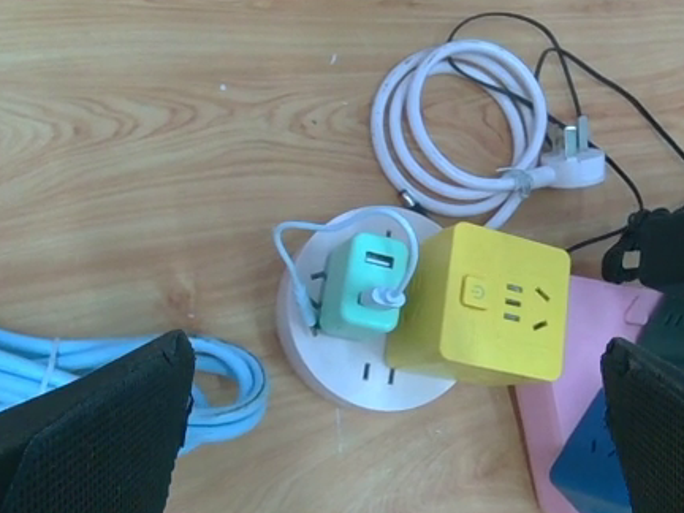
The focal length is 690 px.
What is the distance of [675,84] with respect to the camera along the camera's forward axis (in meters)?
0.45

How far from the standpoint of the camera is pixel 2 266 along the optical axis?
317 millimetres

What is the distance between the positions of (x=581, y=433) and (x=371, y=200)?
161 mm

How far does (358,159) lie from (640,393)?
0.27 metres

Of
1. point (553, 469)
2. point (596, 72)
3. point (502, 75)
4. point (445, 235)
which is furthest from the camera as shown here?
point (596, 72)

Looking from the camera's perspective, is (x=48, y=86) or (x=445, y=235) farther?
(x=48, y=86)

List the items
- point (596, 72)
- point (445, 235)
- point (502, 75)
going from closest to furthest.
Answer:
1. point (445, 235)
2. point (502, 75)
3. point (596, 72)

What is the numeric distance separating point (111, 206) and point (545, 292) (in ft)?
0.68

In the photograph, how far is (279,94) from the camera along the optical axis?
0.37 metres

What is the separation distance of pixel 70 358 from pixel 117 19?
0.565ft

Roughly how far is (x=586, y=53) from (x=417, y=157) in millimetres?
149

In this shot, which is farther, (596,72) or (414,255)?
(596,72)

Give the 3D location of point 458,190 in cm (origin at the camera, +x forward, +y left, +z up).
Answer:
(37.5, -6.5, 3.6)

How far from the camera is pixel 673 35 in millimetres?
458

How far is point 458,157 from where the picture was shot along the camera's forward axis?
391 mm

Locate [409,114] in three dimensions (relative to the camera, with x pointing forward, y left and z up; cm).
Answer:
(37.5, -3.8, 7.8)

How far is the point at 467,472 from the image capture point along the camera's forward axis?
13.98 inches

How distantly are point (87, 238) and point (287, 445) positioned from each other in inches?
5.36

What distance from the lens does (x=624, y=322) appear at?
0.35m

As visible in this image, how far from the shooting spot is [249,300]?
1.127 feet

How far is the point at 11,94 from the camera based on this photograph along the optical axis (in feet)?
1.09

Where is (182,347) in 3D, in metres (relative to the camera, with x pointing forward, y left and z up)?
(0.148, 0.033, -0.019)

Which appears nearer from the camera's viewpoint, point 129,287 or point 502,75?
point 129,287
